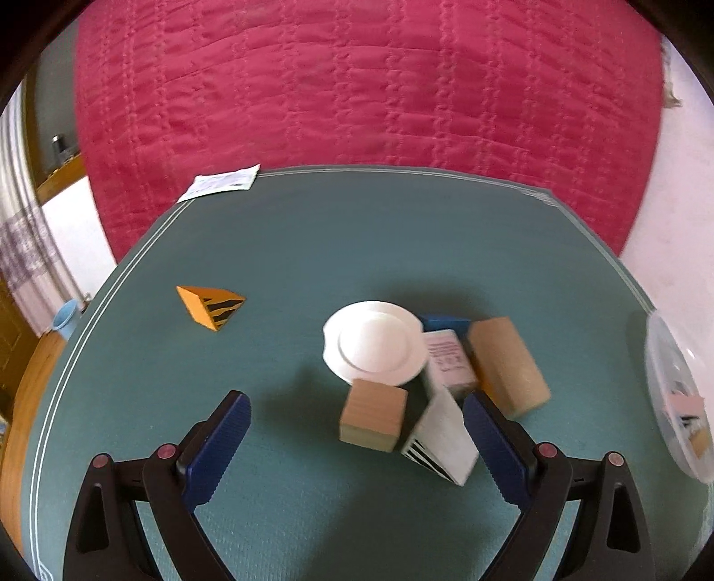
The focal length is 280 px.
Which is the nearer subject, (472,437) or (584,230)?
(472,437)

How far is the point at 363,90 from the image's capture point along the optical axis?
395 millimetres

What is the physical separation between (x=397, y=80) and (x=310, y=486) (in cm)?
60.3

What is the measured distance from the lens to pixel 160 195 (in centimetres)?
49.2

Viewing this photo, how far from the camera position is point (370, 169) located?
457 mm

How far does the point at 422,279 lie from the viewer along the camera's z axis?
0.24m

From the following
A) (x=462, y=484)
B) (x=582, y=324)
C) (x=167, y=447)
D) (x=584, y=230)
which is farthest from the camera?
(x=584, y=230)

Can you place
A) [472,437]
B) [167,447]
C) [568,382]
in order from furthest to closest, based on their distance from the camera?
[568,382], [472,437], [167,447]

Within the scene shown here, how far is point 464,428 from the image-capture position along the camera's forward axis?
0.13 meters

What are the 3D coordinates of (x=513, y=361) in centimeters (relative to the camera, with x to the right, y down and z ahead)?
(8.3, 2.5, 13.1)

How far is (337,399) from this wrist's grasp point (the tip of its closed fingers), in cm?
4.0

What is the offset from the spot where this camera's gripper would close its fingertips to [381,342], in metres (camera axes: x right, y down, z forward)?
(0.014, -0.018, 0.038)

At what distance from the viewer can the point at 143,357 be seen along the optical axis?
0.580 ft

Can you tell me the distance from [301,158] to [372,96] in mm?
191

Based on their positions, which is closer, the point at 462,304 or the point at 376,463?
the point at 376,463

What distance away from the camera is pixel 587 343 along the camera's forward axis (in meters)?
0.19

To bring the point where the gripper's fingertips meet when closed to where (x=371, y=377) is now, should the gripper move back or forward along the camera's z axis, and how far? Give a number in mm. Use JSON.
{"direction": "forward", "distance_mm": 20}

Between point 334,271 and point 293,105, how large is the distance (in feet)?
1.34

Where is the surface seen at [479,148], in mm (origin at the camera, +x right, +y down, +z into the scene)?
(258, -355, 471)

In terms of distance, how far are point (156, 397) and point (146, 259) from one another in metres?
0.22

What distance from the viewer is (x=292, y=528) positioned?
10.9cm

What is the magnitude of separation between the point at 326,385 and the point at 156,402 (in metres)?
0.13

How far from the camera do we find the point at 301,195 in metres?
0.37

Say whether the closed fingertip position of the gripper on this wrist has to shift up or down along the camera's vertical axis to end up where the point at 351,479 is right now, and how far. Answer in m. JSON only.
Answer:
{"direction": "down", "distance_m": 0.054}

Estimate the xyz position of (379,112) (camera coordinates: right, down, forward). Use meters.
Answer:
(0.038, -0.391, 0.429)

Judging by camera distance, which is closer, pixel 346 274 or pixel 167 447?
pixel 167 447

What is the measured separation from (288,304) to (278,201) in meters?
0.22
